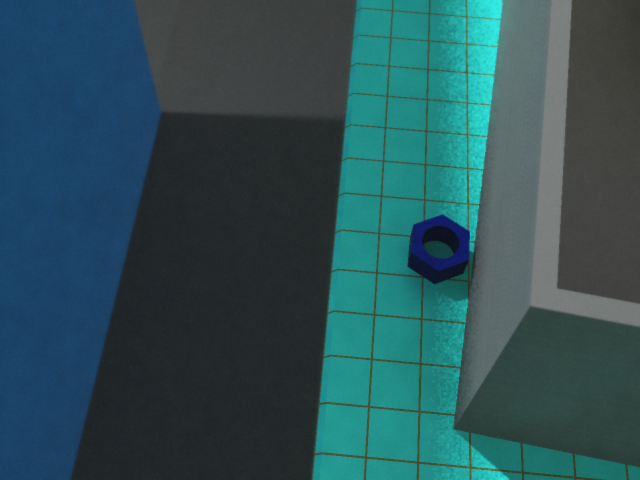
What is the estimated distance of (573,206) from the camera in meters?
0.23

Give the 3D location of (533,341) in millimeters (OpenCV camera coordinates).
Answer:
(40, 19, 142)

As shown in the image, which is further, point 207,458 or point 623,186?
point 207,458

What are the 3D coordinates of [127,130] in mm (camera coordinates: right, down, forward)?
(-276, -157, 1095)

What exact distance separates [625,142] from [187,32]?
1.23 meters

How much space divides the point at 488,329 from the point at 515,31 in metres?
0.10

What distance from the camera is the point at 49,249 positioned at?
83.9 centimetres

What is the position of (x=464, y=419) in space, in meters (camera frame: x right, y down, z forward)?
(0.035, 0.044, 0.187)

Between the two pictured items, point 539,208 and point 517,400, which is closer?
point 539,208

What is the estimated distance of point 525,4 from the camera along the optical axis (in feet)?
0.69

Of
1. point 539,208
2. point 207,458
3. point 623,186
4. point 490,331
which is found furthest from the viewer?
point 207,458

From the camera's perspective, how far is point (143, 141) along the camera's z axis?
3.891 feet

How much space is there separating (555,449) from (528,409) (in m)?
0.03

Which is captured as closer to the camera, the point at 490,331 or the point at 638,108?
the point at 490,331

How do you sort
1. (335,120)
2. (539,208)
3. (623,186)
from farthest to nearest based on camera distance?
(335,120)
(623,186)
(539,208)

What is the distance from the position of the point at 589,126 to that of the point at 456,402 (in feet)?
0.34

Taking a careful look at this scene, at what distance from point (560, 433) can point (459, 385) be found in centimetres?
2.8

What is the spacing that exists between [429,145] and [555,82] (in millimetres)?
86

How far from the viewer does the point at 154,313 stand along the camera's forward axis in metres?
1.10

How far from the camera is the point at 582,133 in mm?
240

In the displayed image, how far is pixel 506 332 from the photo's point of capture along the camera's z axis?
0.15 metres

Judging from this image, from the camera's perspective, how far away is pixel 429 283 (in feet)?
0.71

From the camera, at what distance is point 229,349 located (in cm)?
107.4
